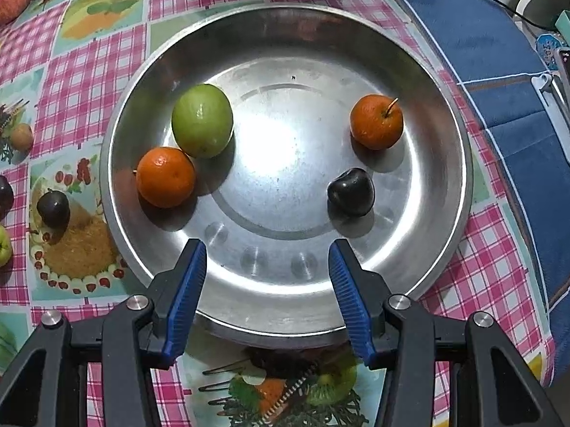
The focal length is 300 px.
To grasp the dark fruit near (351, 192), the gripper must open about 1.0 inches.
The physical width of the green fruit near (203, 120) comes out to 1.4 inches.
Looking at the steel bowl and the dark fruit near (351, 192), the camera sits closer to the dark fruit.
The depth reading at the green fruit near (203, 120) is 6.5 inches.
